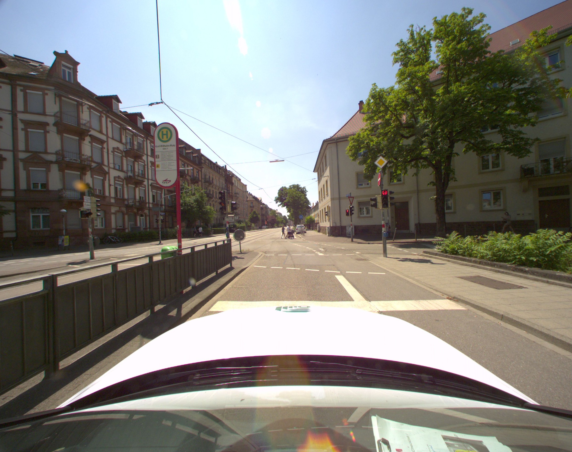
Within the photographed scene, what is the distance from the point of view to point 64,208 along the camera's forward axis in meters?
21.1

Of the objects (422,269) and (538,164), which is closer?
(422,269)

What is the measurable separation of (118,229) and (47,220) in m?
6.25

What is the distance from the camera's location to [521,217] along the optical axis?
51.9 ft

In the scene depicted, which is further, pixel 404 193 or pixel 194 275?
pixel 404 193

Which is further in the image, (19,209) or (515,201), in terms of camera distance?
(19,209)

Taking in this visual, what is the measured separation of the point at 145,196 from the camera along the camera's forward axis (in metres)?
31.9

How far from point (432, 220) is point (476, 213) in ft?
10.1

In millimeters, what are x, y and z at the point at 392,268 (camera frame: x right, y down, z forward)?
(3475, 1479, 7260)

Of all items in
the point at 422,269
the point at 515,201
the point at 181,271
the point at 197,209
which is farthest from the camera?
the point at 197,209

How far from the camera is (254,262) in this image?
29.7 ft

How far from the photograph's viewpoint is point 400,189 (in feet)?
67.1

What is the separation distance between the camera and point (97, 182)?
24146 millimetres

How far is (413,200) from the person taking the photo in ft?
65.6

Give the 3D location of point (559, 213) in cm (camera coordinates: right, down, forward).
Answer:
(1855, -77, 1476)

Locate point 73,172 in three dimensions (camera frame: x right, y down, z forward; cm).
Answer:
(-2210, -531, 2186)

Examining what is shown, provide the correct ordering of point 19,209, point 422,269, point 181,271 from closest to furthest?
point 181,271 < point 422,269 < point 19,209

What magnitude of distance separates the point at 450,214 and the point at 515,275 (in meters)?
15.5

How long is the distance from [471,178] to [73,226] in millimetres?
37491

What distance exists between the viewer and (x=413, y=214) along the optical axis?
20.0 m

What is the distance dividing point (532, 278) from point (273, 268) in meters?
6.84

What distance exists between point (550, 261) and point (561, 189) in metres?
15.5

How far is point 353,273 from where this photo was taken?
22.3 ft
